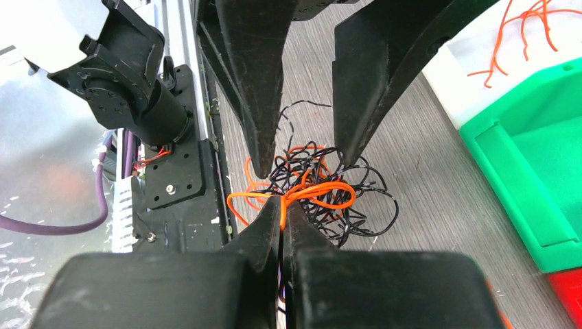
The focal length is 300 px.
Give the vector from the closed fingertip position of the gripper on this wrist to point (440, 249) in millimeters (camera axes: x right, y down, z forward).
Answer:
(128, 49, 91)

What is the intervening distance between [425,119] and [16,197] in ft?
1.690

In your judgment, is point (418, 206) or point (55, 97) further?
point (55, 97)

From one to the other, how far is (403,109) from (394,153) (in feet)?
0.167

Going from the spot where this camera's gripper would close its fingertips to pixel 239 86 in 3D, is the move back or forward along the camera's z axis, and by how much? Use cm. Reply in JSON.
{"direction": "back", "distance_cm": 4.4}

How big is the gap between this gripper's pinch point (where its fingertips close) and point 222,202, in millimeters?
180

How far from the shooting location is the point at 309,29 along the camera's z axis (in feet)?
1.265

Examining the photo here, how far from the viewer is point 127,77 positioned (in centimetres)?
24.4

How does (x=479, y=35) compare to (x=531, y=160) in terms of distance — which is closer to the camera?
(x=531, y=160)

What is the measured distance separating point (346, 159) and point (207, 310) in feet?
0.468

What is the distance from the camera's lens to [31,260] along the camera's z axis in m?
0.340

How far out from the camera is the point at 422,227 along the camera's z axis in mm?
252

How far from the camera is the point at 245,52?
91mm

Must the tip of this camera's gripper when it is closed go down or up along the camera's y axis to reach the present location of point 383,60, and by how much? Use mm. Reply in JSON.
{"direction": "up", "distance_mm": 63}

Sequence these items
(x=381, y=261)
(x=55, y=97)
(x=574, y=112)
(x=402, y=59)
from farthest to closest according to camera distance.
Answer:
(x=55, y=97)
(x=574, y=112)
(x=402, y=59)
(x=381, y=261)

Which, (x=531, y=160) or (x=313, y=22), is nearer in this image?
(x=531, y=160)

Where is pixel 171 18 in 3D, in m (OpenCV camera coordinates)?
(-0.187, -0.243, 0.477)

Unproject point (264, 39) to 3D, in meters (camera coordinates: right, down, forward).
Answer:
(-0.007, -0.038, 0.088)

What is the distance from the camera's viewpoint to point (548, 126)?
0.255 metres

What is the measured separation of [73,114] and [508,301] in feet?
1.836

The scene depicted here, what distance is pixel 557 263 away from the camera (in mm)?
187

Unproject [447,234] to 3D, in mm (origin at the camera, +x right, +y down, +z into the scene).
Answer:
(133, 55, 244)

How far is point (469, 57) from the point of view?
304 millimetres

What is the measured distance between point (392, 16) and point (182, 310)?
4.93 inches

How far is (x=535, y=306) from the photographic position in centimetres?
21.0

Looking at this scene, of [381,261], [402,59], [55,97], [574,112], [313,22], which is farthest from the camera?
[55,97]

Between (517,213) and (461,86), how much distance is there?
0.368ft
